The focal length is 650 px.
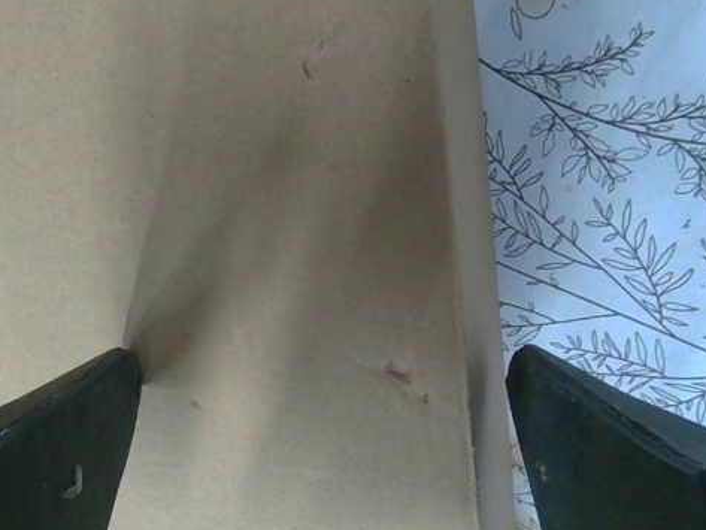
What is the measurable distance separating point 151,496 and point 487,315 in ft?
0.303

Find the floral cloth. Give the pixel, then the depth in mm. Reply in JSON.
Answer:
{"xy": [703, 185], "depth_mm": 161}

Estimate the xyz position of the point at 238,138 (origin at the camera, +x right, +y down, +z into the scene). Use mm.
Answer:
(-21, -23, 118)

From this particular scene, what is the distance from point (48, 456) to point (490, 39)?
13.4cm

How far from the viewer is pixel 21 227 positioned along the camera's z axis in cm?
13.9

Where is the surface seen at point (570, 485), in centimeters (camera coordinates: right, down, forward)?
(3.8, 3.9, 11.3)

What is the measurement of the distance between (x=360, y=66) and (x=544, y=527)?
0.095 meters

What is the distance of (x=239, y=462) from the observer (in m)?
0.144

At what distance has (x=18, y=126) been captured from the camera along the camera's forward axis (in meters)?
0.131

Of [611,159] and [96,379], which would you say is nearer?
[96,379]

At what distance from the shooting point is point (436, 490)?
13.3 centimetres

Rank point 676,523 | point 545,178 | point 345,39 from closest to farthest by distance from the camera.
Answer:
point 676,523 → point 345,39 → point 545,178

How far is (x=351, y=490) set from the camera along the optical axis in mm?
138

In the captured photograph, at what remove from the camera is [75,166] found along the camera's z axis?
0.130m

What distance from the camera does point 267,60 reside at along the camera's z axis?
11.2 cm

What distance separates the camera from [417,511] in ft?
0.444

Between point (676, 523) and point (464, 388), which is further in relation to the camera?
point (464, 388)
